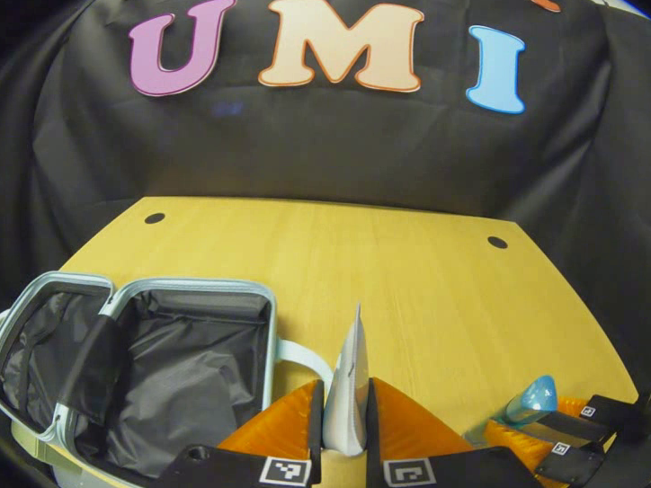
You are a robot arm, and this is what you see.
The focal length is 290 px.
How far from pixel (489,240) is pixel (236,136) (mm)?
649 mm

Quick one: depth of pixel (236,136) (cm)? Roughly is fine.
59 cm

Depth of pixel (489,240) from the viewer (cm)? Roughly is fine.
60 cm

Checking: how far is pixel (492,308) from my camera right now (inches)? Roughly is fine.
16 in

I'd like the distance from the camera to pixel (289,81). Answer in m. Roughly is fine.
0.51 m

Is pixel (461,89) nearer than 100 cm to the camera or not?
yes

